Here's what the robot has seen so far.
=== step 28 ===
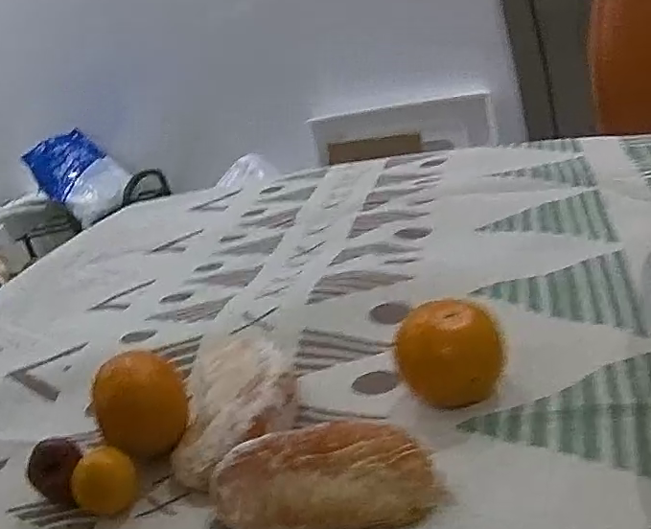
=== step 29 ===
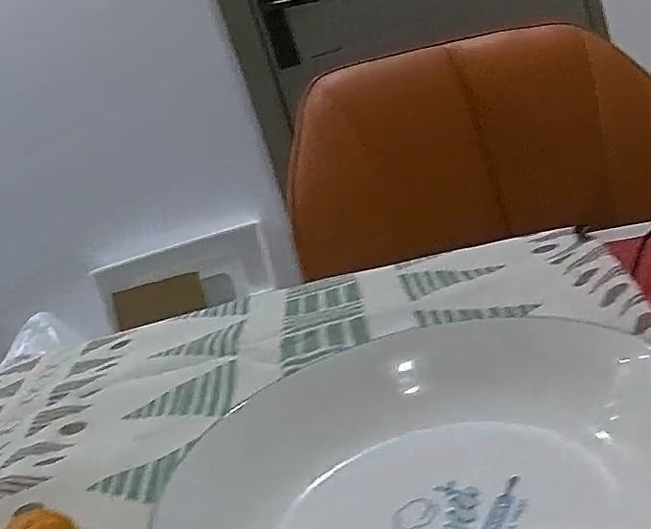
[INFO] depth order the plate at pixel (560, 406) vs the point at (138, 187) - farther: The point at (138, 187).
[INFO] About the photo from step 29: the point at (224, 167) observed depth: 1.8 m.
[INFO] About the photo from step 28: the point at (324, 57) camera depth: 1.8 m.
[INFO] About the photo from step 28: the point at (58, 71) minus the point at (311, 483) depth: 1.8 m.
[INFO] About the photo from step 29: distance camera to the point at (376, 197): 0.8 m.
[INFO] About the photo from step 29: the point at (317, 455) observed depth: 0.3 m.
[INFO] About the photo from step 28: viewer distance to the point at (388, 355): 0.3 m.
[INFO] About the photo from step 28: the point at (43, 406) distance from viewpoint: 0.3 m.
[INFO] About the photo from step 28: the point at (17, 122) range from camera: 2.1 m.
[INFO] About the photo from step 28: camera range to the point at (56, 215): 2.0 m.
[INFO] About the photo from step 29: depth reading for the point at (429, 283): 0.5 m.
